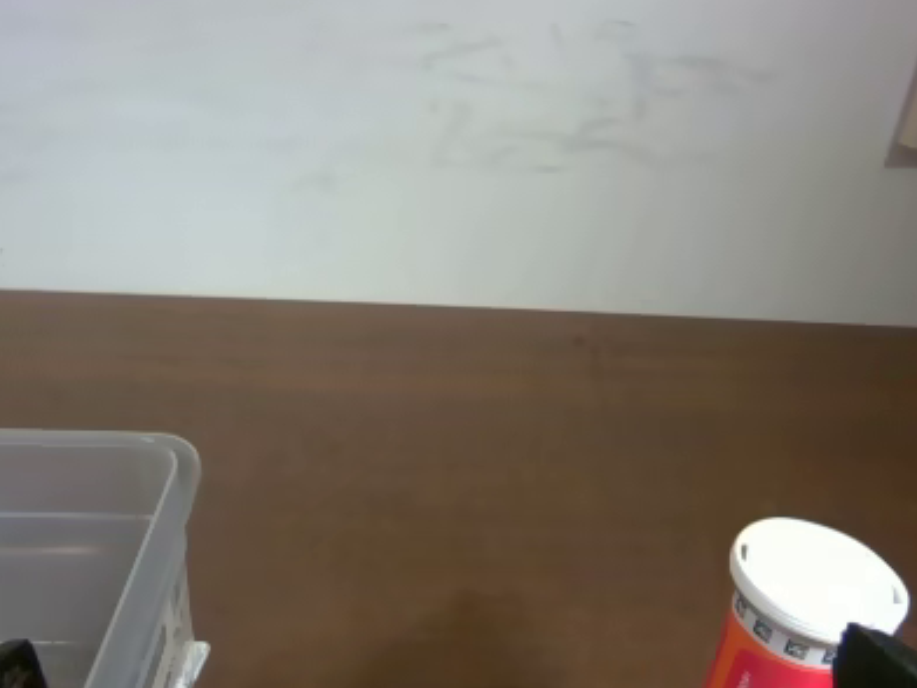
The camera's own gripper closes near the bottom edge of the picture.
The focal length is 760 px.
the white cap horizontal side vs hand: right
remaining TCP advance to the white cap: 5.5cm
